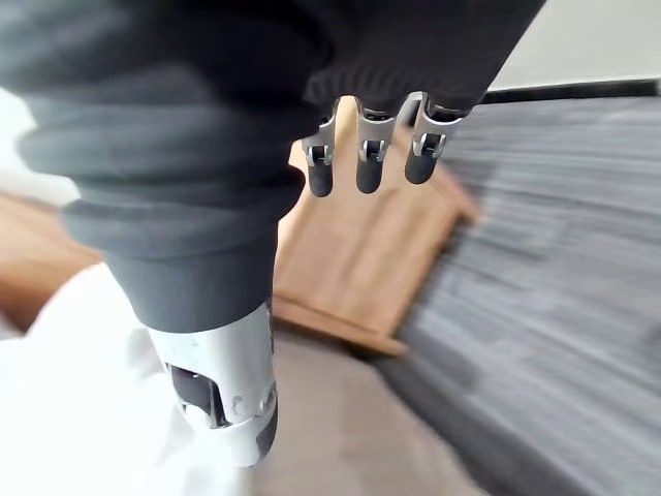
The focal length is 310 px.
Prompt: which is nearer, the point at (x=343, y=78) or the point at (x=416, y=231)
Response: point at (x=343, y=78)

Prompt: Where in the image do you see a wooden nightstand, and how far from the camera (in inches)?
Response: (x=362, y=259), 25.9 inches

